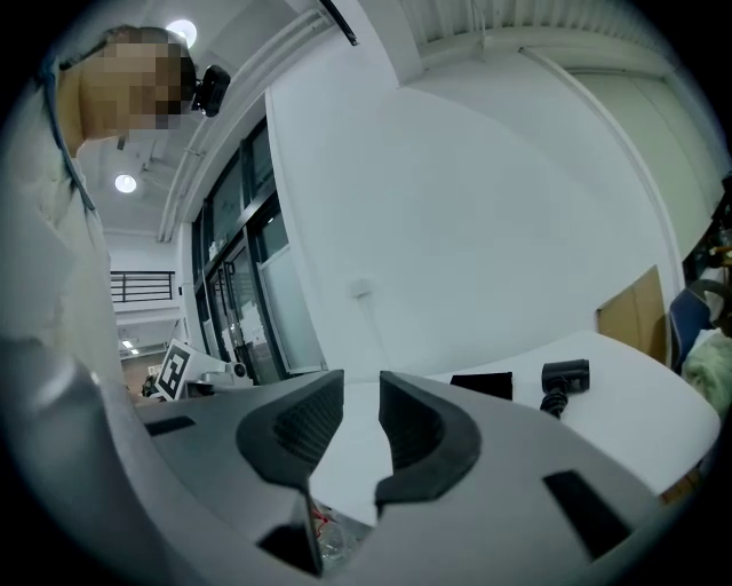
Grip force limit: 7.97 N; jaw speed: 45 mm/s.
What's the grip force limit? 7.97 N
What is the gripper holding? The gripper isn't holding anything; its jaws are open and empty.
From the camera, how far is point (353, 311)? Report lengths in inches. 36.7 inches.
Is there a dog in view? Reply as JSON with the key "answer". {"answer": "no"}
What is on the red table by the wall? The table is white, not red, and it has a black cylindrical device and a flat black item on it.
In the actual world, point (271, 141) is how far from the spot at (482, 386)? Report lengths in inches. 93.9 inches.
